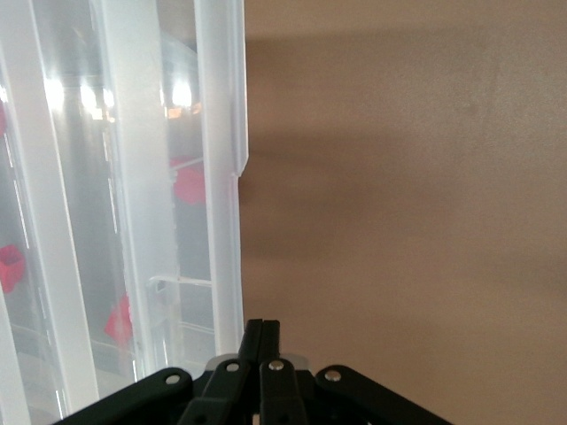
1. Depth estimate for the spot at pixel (542, 251), please.
1: 4 cm 2: 27 cm 3: 7 cm 4: 14 cm
2
2. Range to the spot at pixel (229, 366)?
1: 7 cm 2: 12 cm 3: 4 cm 4: 20 cm
2
3. Let me know the depth of the spot at pixel (356, 404).
1: 6 cm 2: 10 cm
2
4. distance from camera to the spot at pixel (139, 372)?
1: 30 cm 2: 15 cm 3: 10 cm 4: 21 cm
4
5. Distance from the spot at pixel (300, 147) to the lid seen at (216, 134)?
1: 61 cm 2: 15 cm 3: 30 cm
2
